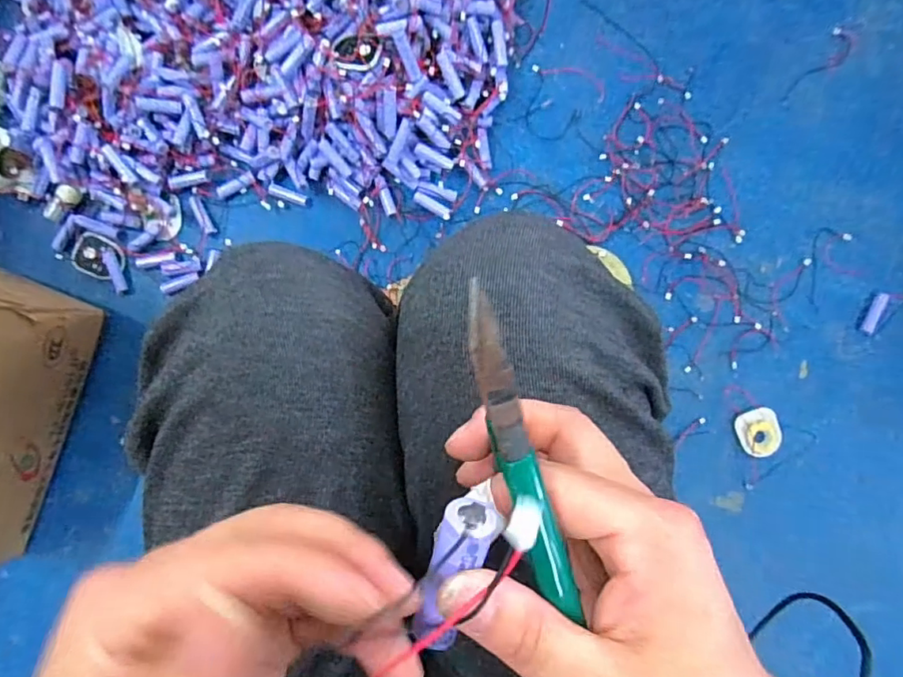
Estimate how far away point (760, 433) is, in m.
0.679
